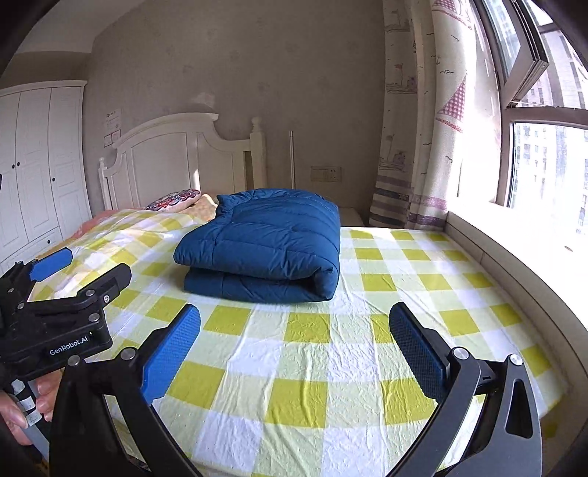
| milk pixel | no milk in view |
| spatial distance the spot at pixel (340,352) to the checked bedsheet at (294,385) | 7.2 cm |
